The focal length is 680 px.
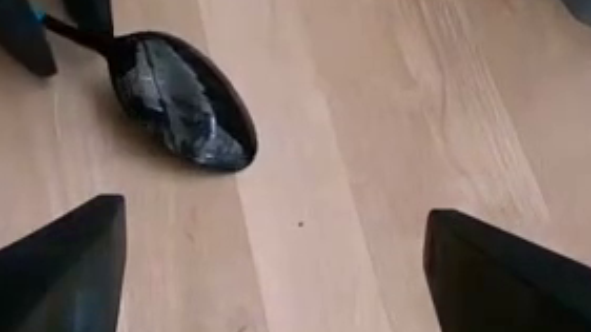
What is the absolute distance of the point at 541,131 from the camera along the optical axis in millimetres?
327

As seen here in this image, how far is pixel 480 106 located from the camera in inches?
12.51

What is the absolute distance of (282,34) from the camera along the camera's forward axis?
28.8cm

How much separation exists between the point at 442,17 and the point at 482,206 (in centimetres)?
9.6

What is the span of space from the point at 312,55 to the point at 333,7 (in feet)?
0.10

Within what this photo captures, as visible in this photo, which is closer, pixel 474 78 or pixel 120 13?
pixel 120 13

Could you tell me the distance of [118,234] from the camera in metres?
0.10

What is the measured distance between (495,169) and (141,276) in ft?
0.53

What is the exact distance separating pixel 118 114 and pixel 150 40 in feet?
0.10

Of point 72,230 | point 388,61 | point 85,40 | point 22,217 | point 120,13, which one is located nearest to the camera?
point 72,230

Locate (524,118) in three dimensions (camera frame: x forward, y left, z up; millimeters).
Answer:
(326, -104, 23)

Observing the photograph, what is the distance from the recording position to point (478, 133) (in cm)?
31.1

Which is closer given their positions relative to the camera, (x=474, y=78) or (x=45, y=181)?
(x=45, y=181)

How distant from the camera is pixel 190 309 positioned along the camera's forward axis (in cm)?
22.5

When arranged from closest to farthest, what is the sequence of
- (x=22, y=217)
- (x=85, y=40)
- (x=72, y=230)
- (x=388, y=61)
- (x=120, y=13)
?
(x=72, y=230) → (x=22, y=217) → (x=85, y=40) → (x=120, y=13) → (x=388, y=61)

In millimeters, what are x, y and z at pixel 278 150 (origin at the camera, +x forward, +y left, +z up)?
(264, 7, 6)

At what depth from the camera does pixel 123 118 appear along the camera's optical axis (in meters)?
0.24

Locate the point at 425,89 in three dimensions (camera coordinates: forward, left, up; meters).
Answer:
(0.309, -0.057, 0.035)

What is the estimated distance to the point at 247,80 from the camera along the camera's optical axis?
27.1cm

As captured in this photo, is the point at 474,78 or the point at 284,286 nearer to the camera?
the point at 284,286

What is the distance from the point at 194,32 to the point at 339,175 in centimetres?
8.1

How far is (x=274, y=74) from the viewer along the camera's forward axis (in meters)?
0.28

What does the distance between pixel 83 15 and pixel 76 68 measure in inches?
0.77
